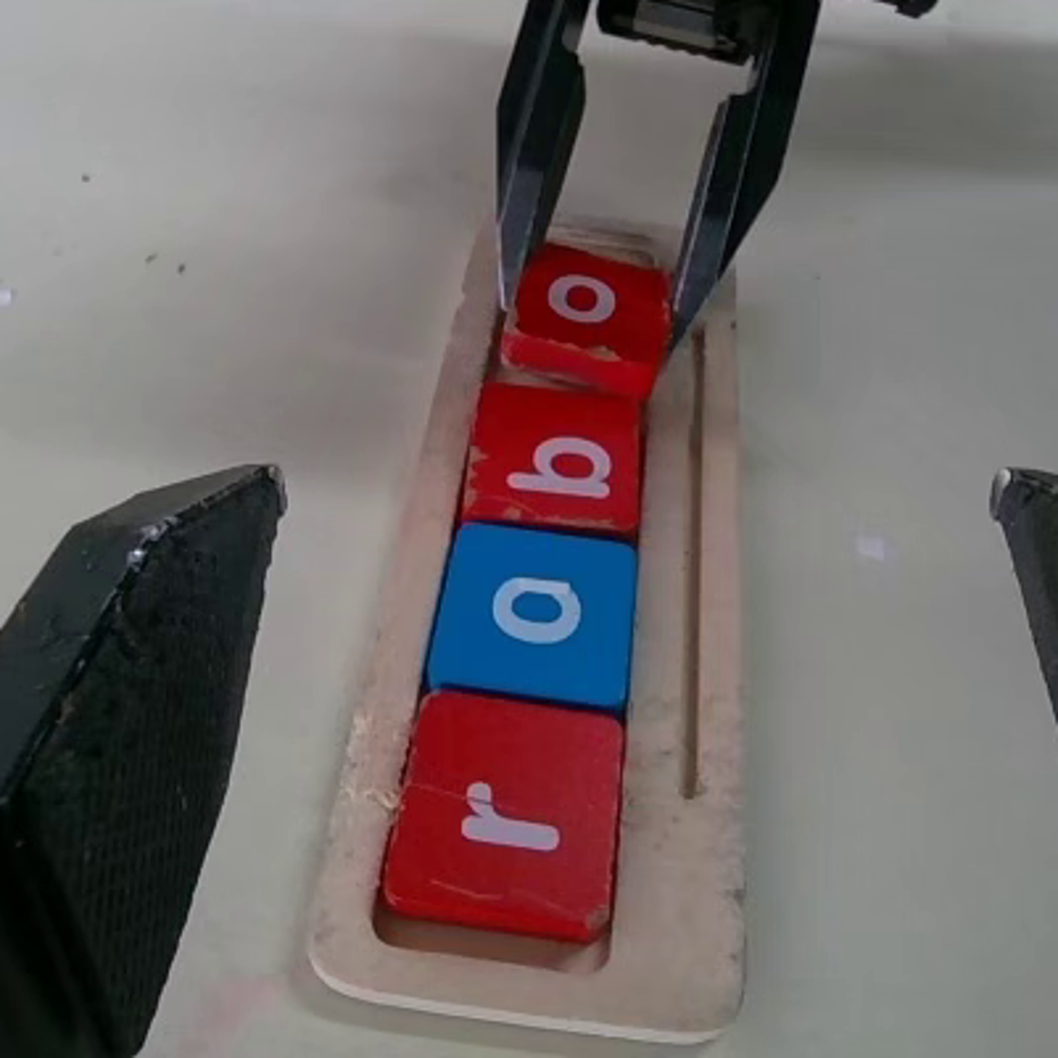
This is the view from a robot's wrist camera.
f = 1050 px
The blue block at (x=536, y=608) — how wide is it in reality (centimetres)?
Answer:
3.1 centimeters.
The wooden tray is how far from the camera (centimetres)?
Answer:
13.9 centimeters.
